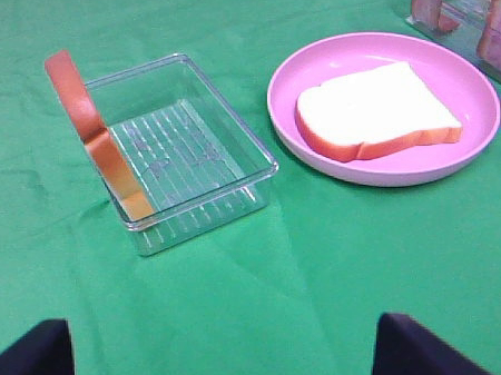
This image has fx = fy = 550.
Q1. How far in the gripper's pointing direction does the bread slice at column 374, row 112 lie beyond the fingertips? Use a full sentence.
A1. The approach depth from the fingertips to the bread slice at column 374, row 112 is about 40.5 centimeters.

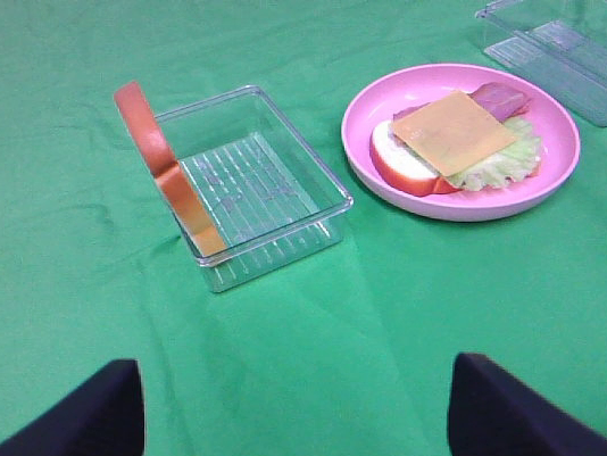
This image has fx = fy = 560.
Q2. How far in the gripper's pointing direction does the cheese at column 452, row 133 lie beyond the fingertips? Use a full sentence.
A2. The approach depth from the fingertips to the cheese at column 452, row 133 is about 40.9 centimeters.

